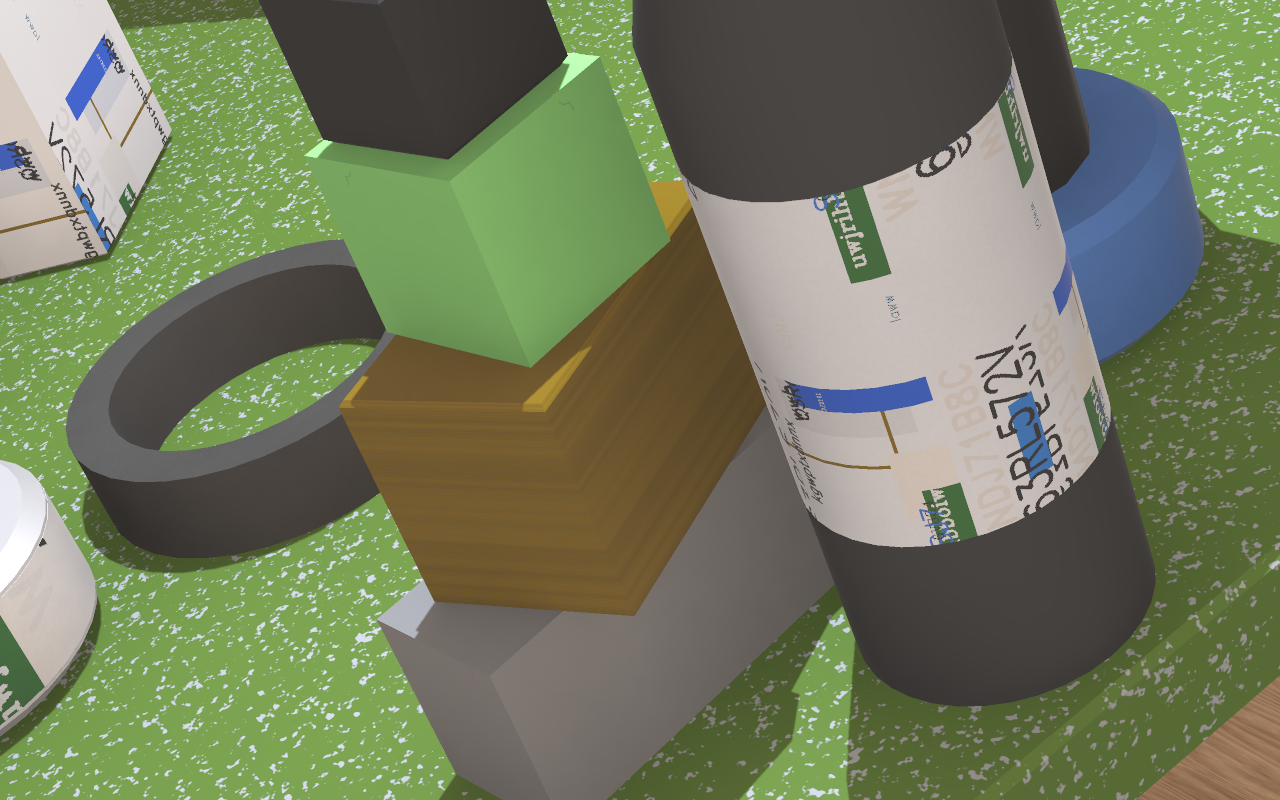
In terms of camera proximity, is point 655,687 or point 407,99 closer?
point 407,99

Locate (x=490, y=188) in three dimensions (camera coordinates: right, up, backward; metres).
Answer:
(-0.025, 0.036, -0.418)

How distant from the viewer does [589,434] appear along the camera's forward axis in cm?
43.3

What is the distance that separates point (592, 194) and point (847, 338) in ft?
0.177

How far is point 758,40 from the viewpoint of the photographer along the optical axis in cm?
38.7

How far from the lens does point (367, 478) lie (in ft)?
1.922

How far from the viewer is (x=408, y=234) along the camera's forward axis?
43.1 centimetres

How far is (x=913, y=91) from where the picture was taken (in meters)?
0.392

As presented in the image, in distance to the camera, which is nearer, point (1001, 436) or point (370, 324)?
point (1001, 436)

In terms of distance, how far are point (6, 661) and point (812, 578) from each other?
18.4 cm

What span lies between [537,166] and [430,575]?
0.284 ft

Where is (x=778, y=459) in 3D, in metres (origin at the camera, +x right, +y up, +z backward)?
(0.027, -0.012, -0.486)

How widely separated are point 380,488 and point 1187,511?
0.523 ft

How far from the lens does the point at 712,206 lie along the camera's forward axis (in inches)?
16.32

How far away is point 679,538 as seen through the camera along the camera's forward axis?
460 mm

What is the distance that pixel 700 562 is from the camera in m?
0.478

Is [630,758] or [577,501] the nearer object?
[577,501]
